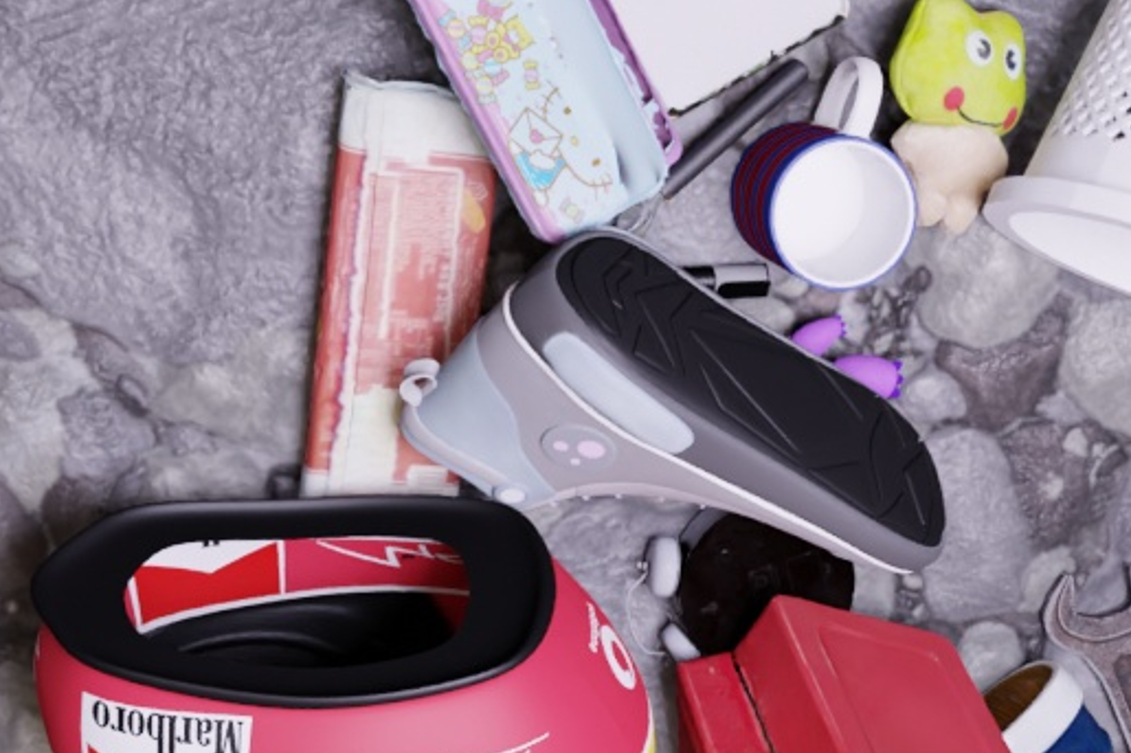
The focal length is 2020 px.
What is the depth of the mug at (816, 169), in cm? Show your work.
Opposite edges: (847, 59), (847, 290)
Actual span across the line of sight ≈ 11.5 cm
Apparent span = 290 - 59 = 231 px
Depth = focal length * actual span / apparent span = 2020 * 11.5 / 231 = 100.6 cm
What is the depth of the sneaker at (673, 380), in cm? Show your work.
Opposite edges: (491, 307), (912, 575)
Actual span across the line of sight ≈ 24.0 cm
Apparent span = sqrt((912 - 491)^2 + (575 - 307)^2) = 499 px
Depth = focal length * actual span / apparent span = 2020 * 24.0 / 499 = 97.2 cm
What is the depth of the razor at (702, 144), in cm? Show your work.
Opposite edges: (619, 226), (803, 61)
Actual span across the line of sight ≈ 12.3 cm
Apparent span = sqrt((803 - 619)^2 + (226 - 61)^2) = 247 px
Depth = focal length * actual span / apparent span = 2020 * 12.3 / 247 = 100.6 cm
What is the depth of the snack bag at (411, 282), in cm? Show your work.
Opposite edges: (425, 83), (382, 492)
Actual span across the line of sight ≈ 19.9 cm
Apparent span = sqrt((425 - 382)^2 + (492 - 83)^2) = 411 px
Depth = focal length * actual span / apparent span = 2020 * 19.9 / 411 = 97.8 cm
